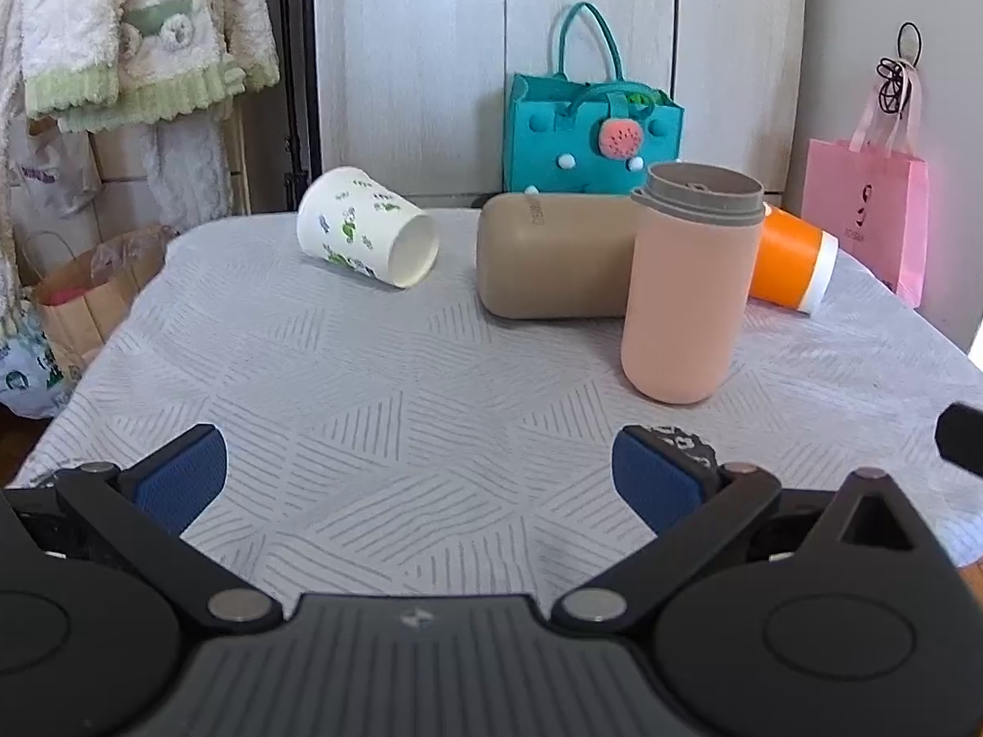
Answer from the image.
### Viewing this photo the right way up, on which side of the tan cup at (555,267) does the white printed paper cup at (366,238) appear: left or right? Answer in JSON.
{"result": "left"}

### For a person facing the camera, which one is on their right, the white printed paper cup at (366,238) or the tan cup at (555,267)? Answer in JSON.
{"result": "the white printed paper cup"}

